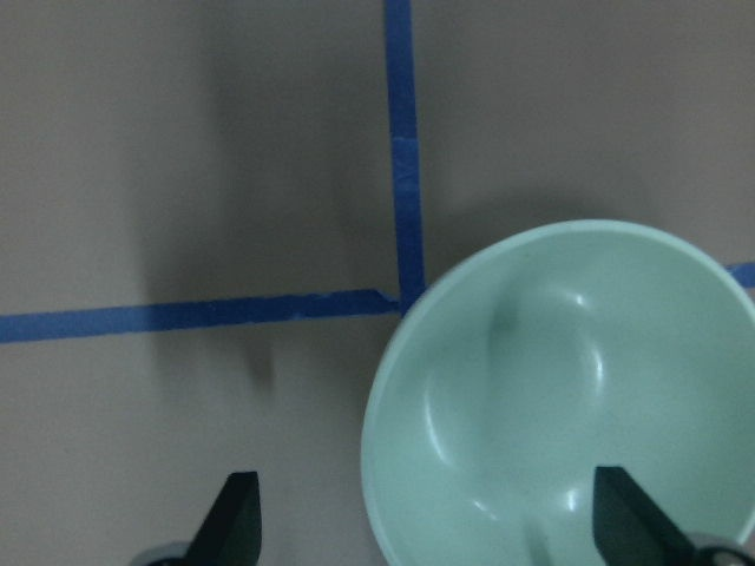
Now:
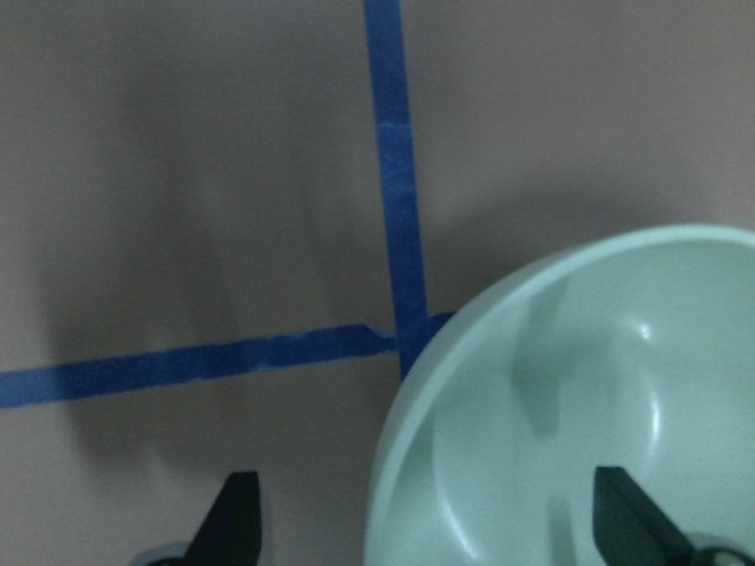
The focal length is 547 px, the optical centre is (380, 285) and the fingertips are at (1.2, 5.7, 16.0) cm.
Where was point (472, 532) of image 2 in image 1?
[453, 458]
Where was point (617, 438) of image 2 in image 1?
[569, 390]
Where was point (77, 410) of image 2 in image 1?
[162, 340]
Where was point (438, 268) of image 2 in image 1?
[434, 249]
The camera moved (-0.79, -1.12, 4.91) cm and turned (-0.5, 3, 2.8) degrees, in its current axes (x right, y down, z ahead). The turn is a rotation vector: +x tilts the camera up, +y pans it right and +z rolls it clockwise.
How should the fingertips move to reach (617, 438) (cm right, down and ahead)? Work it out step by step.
Same point in image 1: (569, 390)
Lens distortion: small
Corrected for the turn = (569, 390) rotated by (0.5, -3, -2.8) degrees = (542, 375)
Parallax in x = 542 − 617 = -75 px
Pixels from centre = 542 − 380 = 162 px
Depth = (focal length × move right − pixels from centre × move ahead) / parallax = (547 × (-0.79) − 162 × 4.91) / (-75) = (-432.13 − 795.42) / (-75) = -1227.55 / (-75) = 16.4 cm
Right of the camera = (x − centre x) × depth / focal length = (617 − 380) × 16.4 / 547 = 7.1 cm
Down from the camera = (y − centre y) × depth / focal length = (438 − 285) × 16.4 / 547 = 4.6 cm
From the fingertips = (right, down, depth) − fingertips = (7.1, 4.6, 16.4) − (1.2, 5.7, 16.0) = (5.9, -1.1, 0.4) cm
Between the fingers? no
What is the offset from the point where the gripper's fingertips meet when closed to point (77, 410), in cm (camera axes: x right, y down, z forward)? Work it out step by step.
Same point in image 1: (162, 340)
Lens distortion: small
Corrected for the turn = (162, 340) rotated by (0.5, -3, -2.8) degrees = (131, 348)
Parallax in y = 348 − 410 = -62 px
Pixels from centre = 348 − 285 = 63 px
Depth = (focal length × move down − pixels from centre × move ahead) / parallax = (547 × (-1.12) − 63 × 4.91) / (-62) = (-612.64 − 309.33) / (-62) = -921.97 / (-62) = 14.9 cm
Right of the camera = (x − centre x) × depth / focal length = (77 − 380) × 14.9 / 547 = -8.3 cm
Down from the camera = (y − centre y) × depth / focal length = (410 − 285) × 14.9 / 547 = 3.4 cm
From the fingertips = (right, down, depth) − fingertips = (-8.3, 3.4, 14.9) − (1.2, 5.7, 16.0) = (-9.5, -2.3, -1.1) cm
Between the fingers? no
